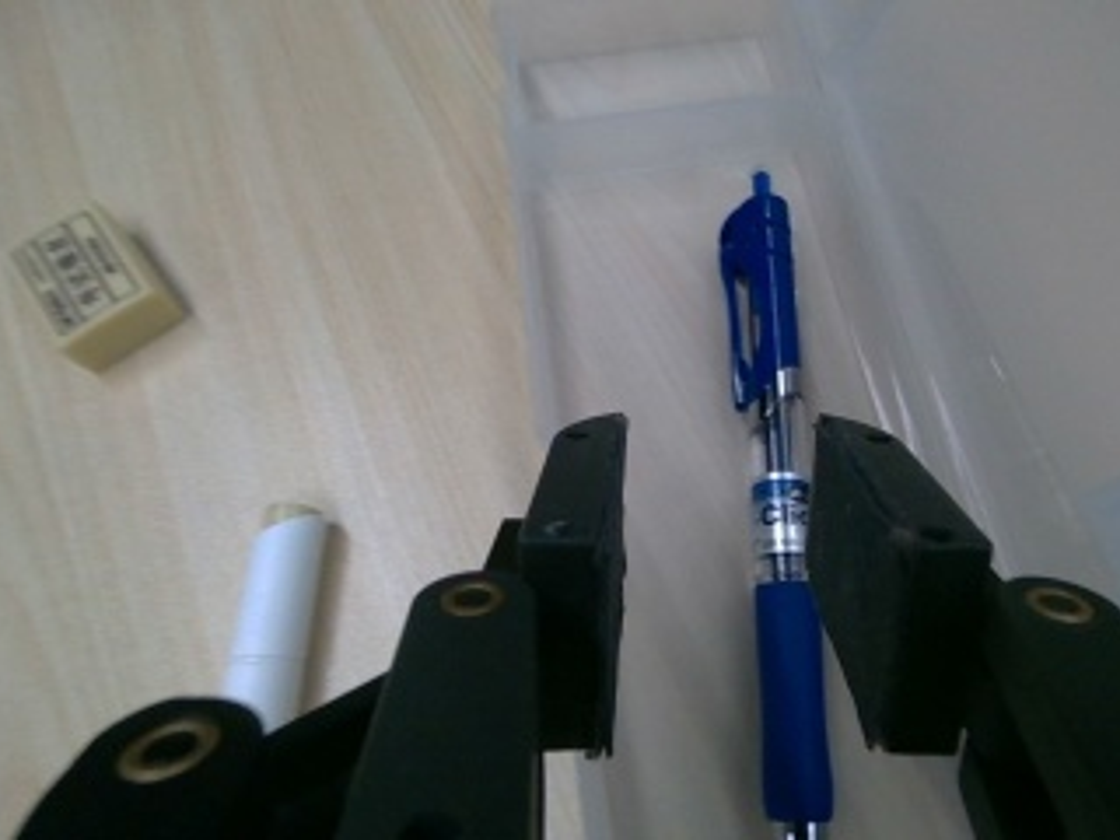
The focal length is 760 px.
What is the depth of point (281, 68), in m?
0.202
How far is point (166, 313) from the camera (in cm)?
16.7
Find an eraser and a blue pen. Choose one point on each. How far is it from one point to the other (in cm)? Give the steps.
Eraser: pixel (99, 292), depth ≈ 16.0 cm
Blue pen: pixel (754, 232), depth ≈ 16.5 cm
Gap in the image plane ≈ 14.0 cm
Depth gap = 16.5 - 16.0 = 0.5 cm
Straight-line distance = sqrt(gap in the image plane^2 + depth gap^2) = sqrt(14.0^2 + 0.5^2) = 14.0 cm
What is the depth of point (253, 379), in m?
0.166
